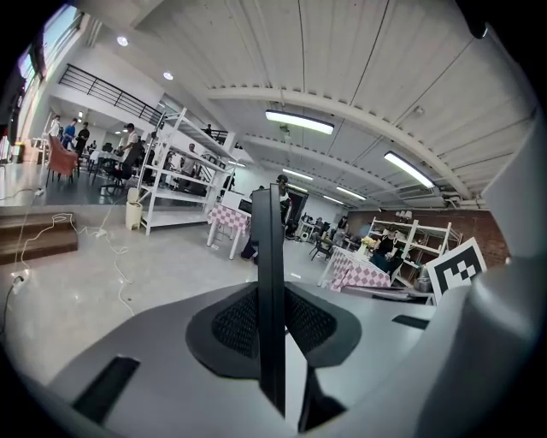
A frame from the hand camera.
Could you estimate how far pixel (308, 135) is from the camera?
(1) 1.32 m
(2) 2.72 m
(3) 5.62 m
(2) 2.72 m
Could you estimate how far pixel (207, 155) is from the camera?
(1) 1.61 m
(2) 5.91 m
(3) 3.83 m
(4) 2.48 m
(4) 2.48 m
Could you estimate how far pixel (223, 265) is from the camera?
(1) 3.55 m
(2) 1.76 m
(2) 1.76 m
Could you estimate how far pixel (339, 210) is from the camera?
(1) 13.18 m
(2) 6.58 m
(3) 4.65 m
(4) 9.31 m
(3) 4.65 m
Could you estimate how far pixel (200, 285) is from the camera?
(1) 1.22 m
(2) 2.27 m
(1) 1.22 m
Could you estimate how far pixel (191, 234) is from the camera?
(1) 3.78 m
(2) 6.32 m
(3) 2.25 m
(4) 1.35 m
(3) 2.25 m
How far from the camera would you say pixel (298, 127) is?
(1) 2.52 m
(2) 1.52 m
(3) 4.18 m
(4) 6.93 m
(1) 2.52 m
